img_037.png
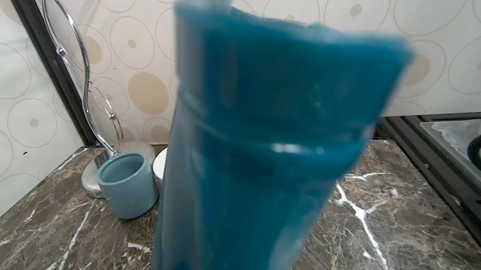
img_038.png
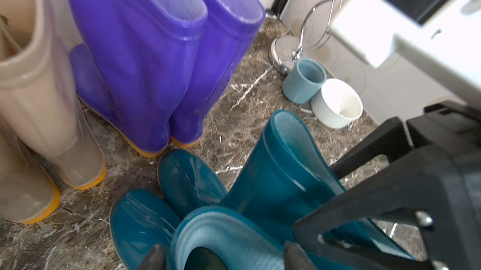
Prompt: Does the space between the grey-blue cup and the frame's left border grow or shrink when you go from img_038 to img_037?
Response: shrink

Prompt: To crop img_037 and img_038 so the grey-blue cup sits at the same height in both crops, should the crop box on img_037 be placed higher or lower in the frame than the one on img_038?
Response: lower

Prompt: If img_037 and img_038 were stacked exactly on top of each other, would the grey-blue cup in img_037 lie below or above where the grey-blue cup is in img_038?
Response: below

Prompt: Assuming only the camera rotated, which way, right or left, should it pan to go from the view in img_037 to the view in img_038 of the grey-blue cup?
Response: left

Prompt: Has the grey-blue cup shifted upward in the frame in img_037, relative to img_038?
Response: no

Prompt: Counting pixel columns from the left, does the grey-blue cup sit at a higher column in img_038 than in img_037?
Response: yes

